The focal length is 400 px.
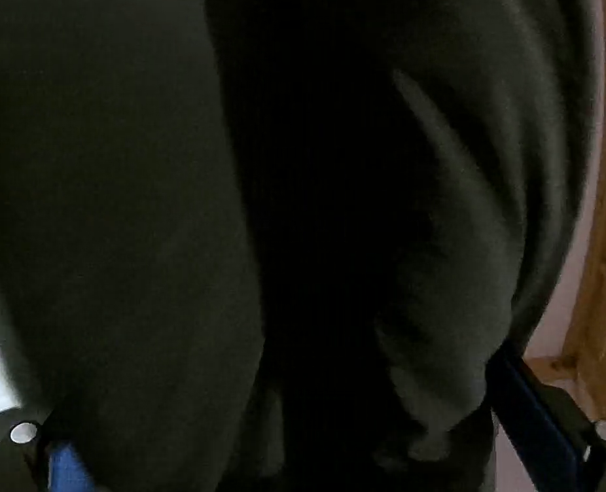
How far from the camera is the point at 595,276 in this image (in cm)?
130.3

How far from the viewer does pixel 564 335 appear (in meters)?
1.50

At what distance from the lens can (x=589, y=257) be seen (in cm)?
130.5

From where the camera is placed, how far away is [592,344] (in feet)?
4.37

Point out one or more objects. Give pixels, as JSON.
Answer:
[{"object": "garment", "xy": [259, 169]}]

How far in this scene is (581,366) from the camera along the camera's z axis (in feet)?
4.63
